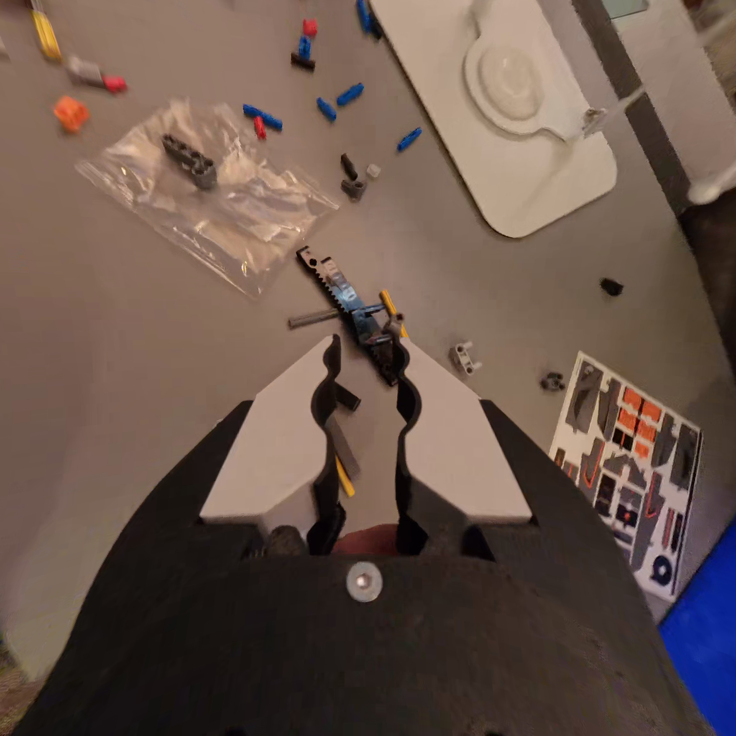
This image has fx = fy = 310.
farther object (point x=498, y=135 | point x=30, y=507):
Point x=498, y=135.
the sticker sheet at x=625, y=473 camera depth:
26 cm.
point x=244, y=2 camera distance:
20 cm.
